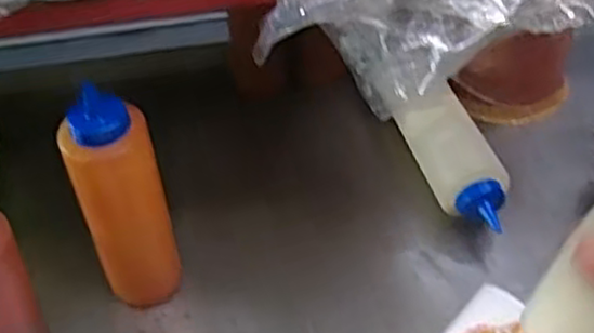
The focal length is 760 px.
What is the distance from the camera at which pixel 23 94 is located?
2.523ft

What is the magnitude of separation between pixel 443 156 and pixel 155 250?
264 mm

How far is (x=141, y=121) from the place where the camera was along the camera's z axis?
517 mm

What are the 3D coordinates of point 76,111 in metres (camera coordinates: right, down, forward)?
(-0.147, -0.036, 0.497)

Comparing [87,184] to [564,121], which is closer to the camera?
[87,184]

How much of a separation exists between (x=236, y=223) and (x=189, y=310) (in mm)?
105

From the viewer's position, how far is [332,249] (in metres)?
0.669

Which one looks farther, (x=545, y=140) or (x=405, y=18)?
(x=545, y=140)

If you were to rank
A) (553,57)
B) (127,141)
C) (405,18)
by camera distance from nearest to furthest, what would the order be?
(405,18) < (127,141) < (553,57)

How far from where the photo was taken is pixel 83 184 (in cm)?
51.9

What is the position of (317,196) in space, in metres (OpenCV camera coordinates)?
(0.019, 0.028, 0.719)

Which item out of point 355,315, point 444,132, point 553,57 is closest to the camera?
point 355,315

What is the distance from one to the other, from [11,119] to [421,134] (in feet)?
1.320

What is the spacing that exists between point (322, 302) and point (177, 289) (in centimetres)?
11.9

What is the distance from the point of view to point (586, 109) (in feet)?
2.566

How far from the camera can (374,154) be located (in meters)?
0.751

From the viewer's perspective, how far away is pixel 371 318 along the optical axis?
61.6cm

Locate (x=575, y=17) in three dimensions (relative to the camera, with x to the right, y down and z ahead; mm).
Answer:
(142, -76, 402)

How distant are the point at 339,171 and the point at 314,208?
0.053 metres

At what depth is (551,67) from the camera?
0.760 m

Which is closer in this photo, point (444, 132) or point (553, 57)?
point (444, 132)

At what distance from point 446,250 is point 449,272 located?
2.1 cm

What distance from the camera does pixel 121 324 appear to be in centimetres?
60.8
